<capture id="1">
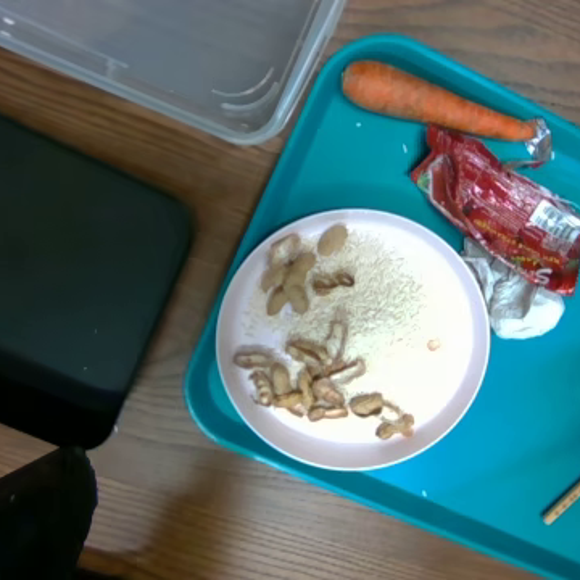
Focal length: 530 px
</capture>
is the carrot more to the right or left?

Right.

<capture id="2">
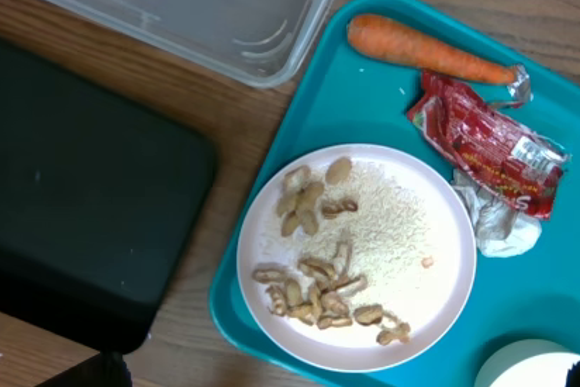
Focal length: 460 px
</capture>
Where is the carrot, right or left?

Right.

